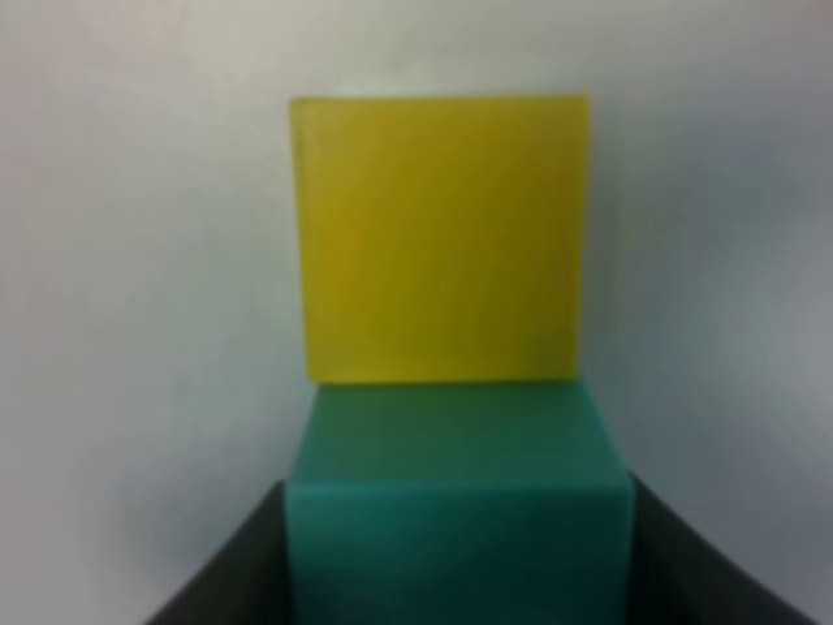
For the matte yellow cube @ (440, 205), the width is 39 mm.
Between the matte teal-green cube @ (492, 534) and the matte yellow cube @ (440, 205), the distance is 44 mm.
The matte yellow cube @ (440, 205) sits 108 mm from the camera.
